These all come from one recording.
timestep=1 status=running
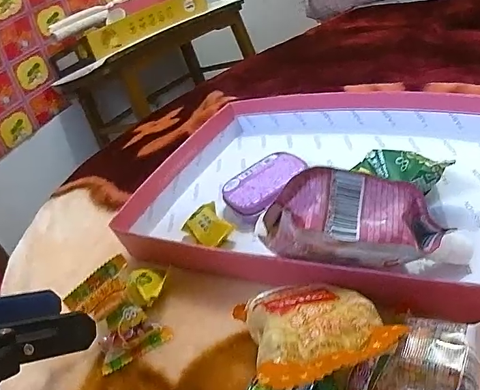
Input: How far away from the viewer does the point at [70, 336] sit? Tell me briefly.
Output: Somewhere near 18.1 cm.
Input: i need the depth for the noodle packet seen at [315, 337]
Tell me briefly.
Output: The camera is 12.0 cm from the noodle packet seen at [315, 337].
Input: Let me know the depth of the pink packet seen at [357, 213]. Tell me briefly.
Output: Its depth is about 15.3 cm.
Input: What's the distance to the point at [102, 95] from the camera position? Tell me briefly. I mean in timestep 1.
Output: Around 153.1 cm.
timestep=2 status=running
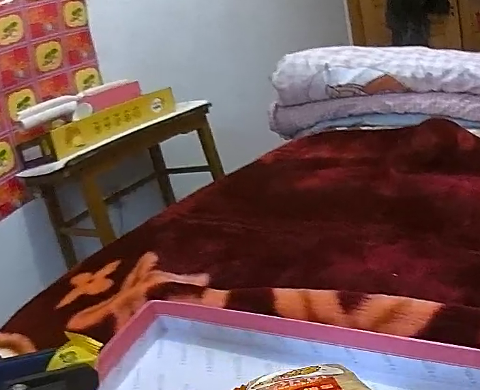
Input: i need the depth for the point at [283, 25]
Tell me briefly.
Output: Its depth is about 263.8 cm.
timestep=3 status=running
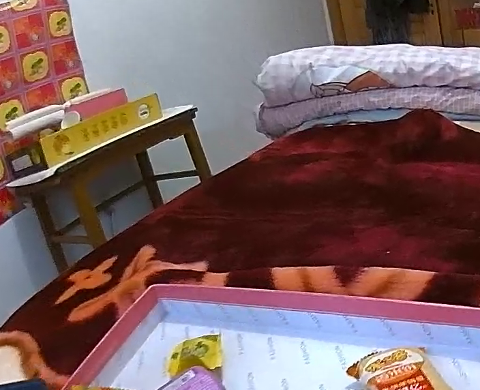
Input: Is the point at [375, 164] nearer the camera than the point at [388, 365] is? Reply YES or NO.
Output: NO
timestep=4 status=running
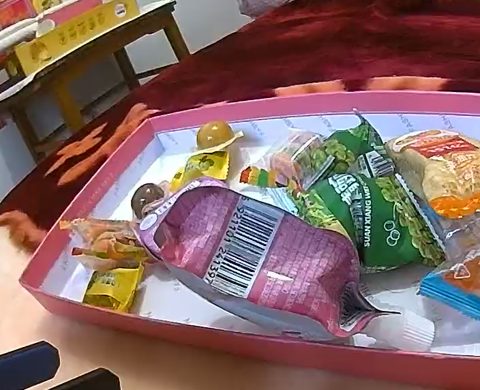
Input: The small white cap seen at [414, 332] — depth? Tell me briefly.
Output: 14.1 cm from the camera.
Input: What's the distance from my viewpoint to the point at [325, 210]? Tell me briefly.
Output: 17.3 cm.
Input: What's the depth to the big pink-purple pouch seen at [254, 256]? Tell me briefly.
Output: That's 11.5 cm.
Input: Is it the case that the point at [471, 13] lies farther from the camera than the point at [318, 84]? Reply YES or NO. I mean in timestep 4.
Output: YES
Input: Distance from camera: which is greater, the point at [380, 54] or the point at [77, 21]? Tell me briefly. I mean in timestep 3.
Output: Farther: the point at [77, 21]
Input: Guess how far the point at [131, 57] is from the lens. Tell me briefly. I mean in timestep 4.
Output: The depth is 175.4 cm.
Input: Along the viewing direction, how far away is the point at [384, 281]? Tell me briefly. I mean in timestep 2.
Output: Depth: 34.3 cm.
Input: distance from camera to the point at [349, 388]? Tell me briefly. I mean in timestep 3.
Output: 22.6 cm from the camera.
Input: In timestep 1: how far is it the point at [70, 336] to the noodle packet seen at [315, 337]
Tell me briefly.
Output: My estimate is 12.3 cm.
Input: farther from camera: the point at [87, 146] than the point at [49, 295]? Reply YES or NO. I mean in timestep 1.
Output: YES
